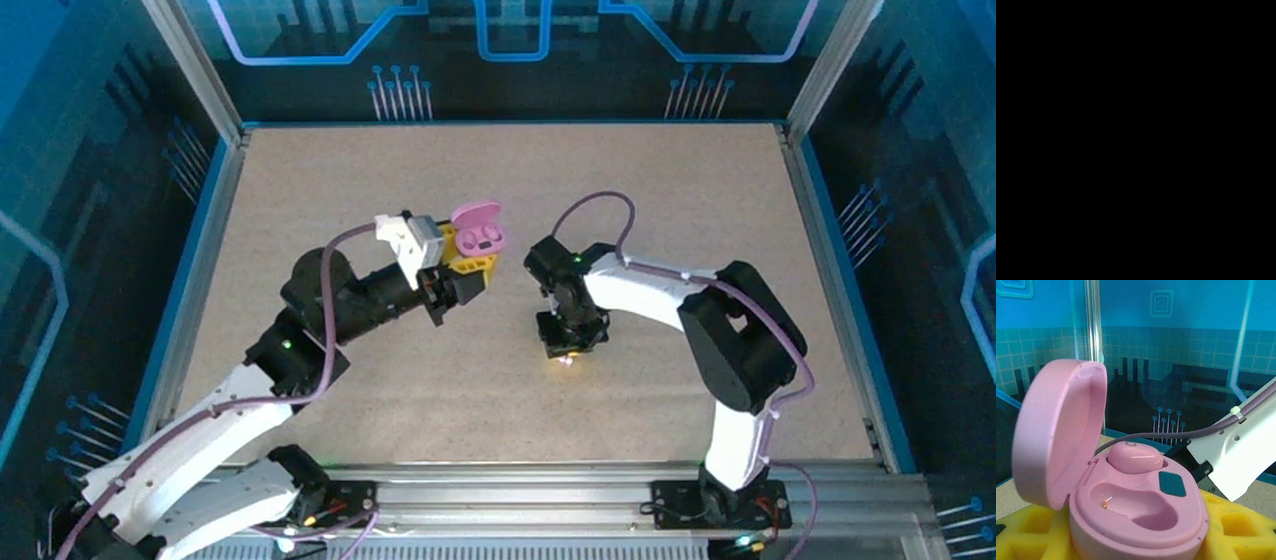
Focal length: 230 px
the pink case at x=1141, y=514 z distance from camera (cm): 6.5
the surface at x=1172, y=407 observed depth (cm): 79.3
closer to viewer the surface at x=1236, y=430 vs the surface at x=1179, y=384: surface at x=1236, y=430
